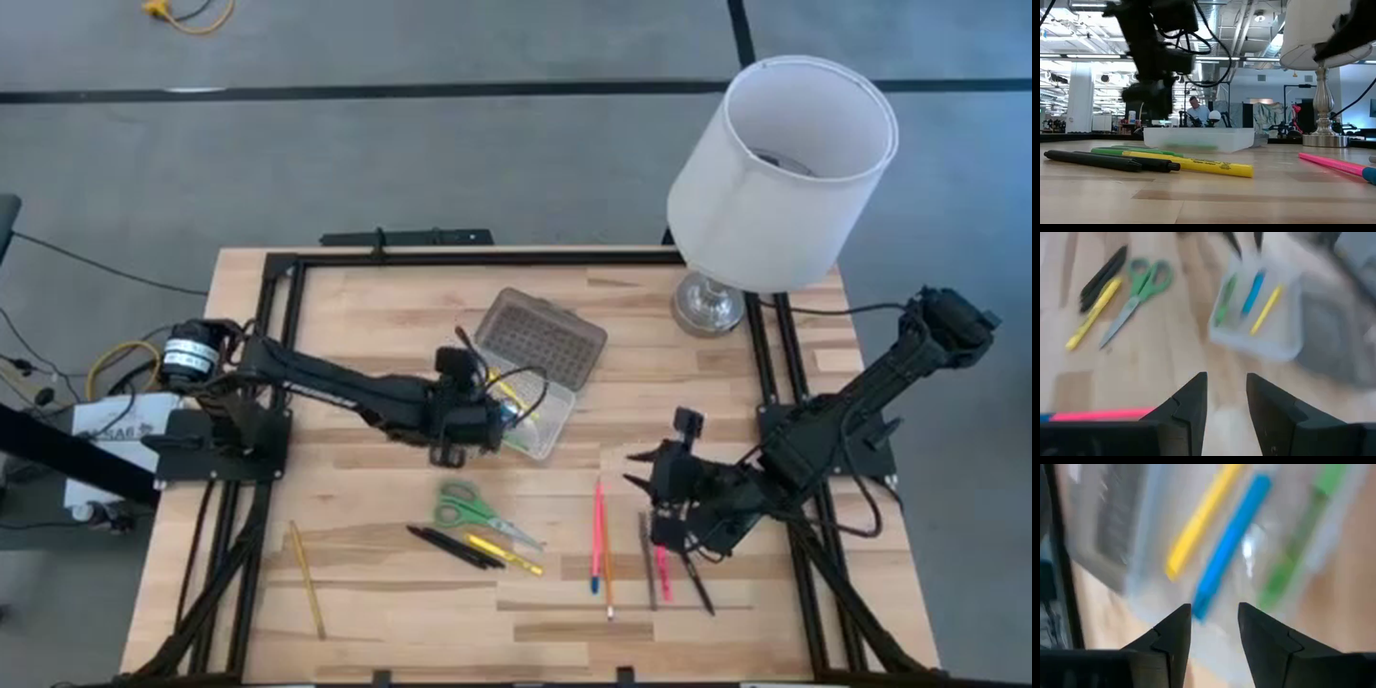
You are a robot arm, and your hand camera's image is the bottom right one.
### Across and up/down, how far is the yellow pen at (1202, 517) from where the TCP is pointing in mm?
Just 6mm left and 46mm up.

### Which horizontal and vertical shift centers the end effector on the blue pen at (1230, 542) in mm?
Needs 15mm right and 29mm up to point at the blue pen at (1230, 542).

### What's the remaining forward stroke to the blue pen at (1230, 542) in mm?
Approx. 55mm.

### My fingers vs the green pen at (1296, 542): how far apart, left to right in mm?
56mm right, more or less.

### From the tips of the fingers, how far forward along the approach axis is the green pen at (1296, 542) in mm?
40mm.

